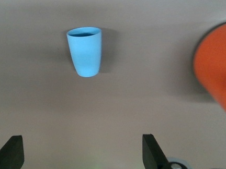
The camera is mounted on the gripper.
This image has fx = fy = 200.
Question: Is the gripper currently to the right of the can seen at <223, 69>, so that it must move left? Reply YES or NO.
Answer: NO

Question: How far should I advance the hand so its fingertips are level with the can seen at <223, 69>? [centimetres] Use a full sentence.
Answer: Along where the gripper points, the separation between its tips and the can seen at <223, 69> is 19.4 centimetres.

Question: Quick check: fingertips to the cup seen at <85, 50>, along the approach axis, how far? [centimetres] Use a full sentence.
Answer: Moving straight along its axis, the tool tip reaches the level of the cup seen at <85, 50> after 28.5 centimetres.

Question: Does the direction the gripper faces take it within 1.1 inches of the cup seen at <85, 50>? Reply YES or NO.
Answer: NO

